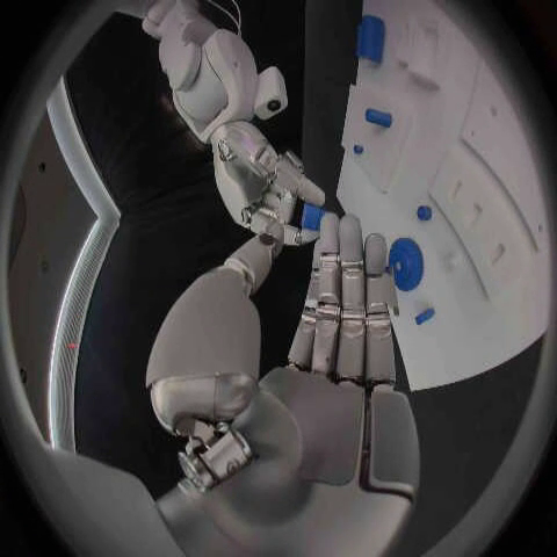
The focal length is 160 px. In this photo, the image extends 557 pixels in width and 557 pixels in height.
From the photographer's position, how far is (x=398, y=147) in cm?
14.6

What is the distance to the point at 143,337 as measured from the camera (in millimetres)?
625

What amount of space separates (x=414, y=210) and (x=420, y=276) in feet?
0.227

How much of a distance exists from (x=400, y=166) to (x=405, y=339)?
0.691 ft

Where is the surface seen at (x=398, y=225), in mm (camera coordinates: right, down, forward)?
(173, -62, 191)

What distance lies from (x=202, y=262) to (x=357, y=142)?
0.857 metres

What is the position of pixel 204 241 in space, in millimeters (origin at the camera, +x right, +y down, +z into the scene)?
(-476, -180, 915)

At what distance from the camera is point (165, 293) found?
0.750 metres

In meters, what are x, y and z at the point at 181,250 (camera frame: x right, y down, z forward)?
(-0.639, -0.143, 0.895)

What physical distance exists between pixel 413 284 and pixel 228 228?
0.977 metres

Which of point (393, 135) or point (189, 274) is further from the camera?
point (189, 274)

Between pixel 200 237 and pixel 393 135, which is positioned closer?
pixel 393 135

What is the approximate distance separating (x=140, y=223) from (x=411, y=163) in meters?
1.756

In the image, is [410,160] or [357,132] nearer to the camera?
[410,160]

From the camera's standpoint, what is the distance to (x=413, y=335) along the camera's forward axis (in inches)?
7.25

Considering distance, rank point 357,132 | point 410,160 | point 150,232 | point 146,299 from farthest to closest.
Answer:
point 150,232 → point 146,299 → point 357,132 → point 410,160

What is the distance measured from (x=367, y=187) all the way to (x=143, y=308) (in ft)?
3.585

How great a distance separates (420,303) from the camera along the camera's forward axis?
0.167m

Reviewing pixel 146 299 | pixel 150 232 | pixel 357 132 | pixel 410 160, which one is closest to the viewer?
pixel 410 160

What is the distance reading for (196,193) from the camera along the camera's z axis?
3.925 ft

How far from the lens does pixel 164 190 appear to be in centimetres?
122.4

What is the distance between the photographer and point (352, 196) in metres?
0.302

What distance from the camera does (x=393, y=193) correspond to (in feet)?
0.604
